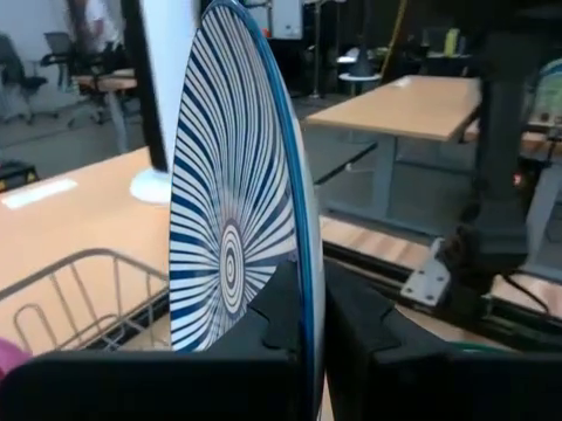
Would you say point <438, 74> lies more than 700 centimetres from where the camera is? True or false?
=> false
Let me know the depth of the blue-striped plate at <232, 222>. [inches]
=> 6.7 inches
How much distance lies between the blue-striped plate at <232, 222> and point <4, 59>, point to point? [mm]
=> 5522 millimetres
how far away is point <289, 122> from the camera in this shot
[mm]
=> 87 millimetres
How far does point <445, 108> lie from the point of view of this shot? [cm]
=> 224.7 centimetres
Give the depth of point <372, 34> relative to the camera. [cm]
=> 368.4 centimetres
